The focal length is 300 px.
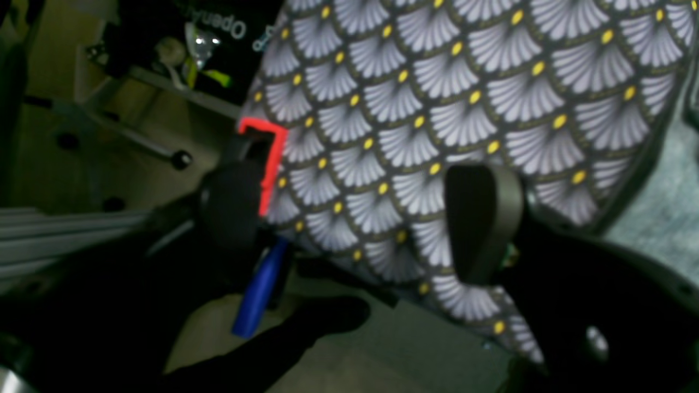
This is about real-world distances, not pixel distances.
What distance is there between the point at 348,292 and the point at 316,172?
2.828 feet

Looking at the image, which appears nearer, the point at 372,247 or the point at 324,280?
the point at 372,247

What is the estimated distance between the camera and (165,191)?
4.449 ft

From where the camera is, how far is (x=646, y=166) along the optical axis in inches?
4.95

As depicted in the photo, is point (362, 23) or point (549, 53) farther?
point (362, 23)

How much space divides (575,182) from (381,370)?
0.969 metres

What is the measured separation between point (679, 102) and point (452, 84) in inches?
3.68

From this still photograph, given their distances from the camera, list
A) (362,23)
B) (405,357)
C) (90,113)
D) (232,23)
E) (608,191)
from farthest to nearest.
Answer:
(90,113), (405,357), (232,23), (362,23), (608,191)

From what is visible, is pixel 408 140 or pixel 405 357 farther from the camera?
pixel 405 357

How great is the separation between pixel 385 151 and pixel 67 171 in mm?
2037

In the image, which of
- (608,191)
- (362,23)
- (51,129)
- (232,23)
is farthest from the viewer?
(51,129)

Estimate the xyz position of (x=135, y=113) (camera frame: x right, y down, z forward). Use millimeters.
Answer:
(-1074, -418, 1435)

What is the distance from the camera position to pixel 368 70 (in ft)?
0.553

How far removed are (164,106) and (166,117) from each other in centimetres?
5.4

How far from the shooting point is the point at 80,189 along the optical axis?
148.2 centimetres

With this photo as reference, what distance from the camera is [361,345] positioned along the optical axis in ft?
3.143

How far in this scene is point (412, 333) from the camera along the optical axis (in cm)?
91.1

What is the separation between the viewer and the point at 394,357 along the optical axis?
36.33 inches

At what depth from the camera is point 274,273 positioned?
0.810 feet

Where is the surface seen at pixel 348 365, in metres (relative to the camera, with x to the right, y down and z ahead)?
(-0.022, 0.543, 0.967)

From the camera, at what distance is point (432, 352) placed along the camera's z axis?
88.8cm

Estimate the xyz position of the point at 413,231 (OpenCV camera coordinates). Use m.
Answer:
(0.031, 0.017, 0.158)

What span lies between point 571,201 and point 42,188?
91.24 inches
